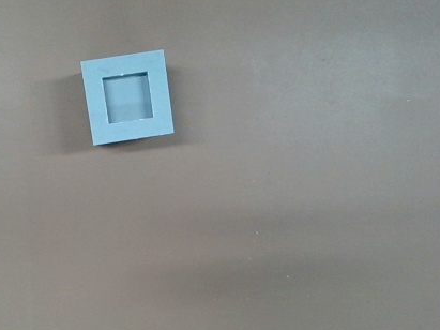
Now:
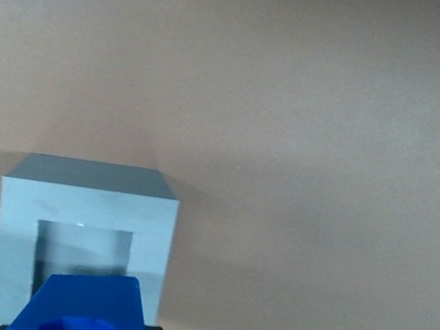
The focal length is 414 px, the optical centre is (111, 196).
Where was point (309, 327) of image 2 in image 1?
[269, 129]
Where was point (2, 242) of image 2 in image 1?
[88, 93]
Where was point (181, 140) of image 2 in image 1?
[159, 41]
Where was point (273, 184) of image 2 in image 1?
[217, 51]
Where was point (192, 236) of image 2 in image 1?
[183, 93]
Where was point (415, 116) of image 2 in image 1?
out of view
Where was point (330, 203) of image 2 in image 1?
[252, 52]
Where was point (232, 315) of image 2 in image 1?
[222, 134]
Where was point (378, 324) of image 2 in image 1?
[309, 116]
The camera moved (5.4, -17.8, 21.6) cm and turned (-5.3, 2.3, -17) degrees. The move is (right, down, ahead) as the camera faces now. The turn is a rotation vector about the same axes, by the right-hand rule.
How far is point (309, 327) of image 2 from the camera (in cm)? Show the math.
In image 1: (269, 129)
Lens distortion: small
Corrected for the turn = (269, 129) rotated by (5.3, -2.3, 17) degrees = (271, 138)
Disparity in y = 138 − 327 = -189 px
Pixels from centre = 138 − 196 = -58 px
Depth = (focal length × move down − pixels from centre × move ahead) / disparity = (414 × (-17.8) − (-58) × 21.6) / (-189) = (-7369.2 − (-1252.8)) / (-189) = -6116.4 / (-189) = 32.4 cm
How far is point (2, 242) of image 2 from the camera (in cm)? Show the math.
In image 1: (88, 93)
Lens distortion: small
Corrected for the turn = (88, 93) rotated by (5.3, -2.3, 17) degrees = (108, 47)
Disparity in y = 47 − 242 = -195 px
Pixels from centre = 47 − 196 = -149 px
Depth = (focal length × move down − pixels from centre × move ahead) / disparity = (414 × (-17.8) − (-149) × 21.6) / (-195) = (-7369.2 − (-3218.4)) / (-195) = -4150.8 / (-195) = 21.3 cm
